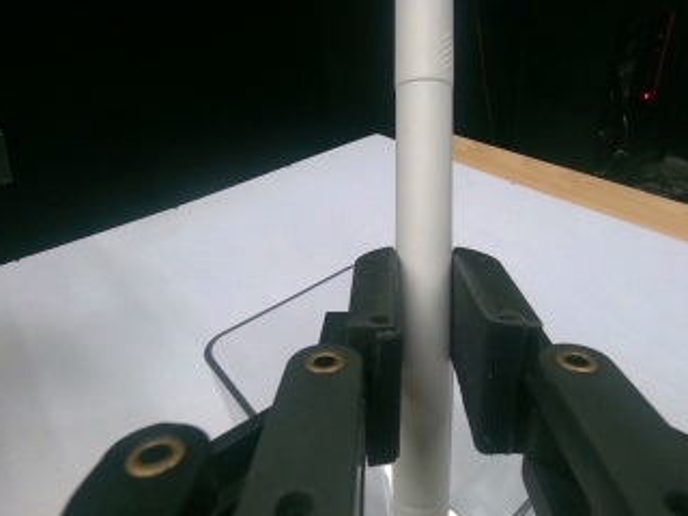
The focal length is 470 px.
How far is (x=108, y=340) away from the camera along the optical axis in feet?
0.992

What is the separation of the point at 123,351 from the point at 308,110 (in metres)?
0.598

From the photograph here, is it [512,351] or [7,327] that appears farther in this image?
[7,327]

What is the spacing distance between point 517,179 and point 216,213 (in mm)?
300

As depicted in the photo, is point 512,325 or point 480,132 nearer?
point 512,325

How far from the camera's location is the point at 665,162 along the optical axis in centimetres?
174.8

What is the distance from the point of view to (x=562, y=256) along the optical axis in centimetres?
32.6

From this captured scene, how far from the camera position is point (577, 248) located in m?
0.333

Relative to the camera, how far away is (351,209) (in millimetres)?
418

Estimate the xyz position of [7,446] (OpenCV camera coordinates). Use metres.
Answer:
(-0.167, 0.094, 0.242)

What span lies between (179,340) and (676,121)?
1925mm

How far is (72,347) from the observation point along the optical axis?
300 millimetres

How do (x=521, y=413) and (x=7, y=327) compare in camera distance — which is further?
(x=7, y=327)

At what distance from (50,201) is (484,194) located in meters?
0.481

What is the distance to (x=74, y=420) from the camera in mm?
252

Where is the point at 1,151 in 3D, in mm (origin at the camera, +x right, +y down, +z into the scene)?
(-156, -49, 223)

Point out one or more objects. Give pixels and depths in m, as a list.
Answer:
- box (241,345): 0.143 m
- pen (424,216): 0.088 m

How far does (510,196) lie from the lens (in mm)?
408
